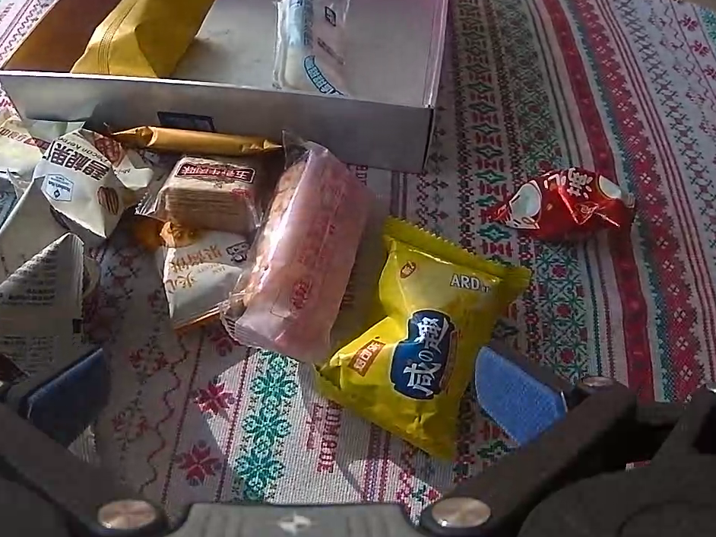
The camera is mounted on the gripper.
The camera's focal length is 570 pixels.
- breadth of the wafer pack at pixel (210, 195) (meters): 0.03
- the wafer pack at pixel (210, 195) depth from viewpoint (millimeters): 240
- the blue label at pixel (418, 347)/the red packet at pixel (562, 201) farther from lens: red packet
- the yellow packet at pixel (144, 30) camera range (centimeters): 30
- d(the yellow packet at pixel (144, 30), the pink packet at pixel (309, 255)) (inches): 7
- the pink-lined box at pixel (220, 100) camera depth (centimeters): 27
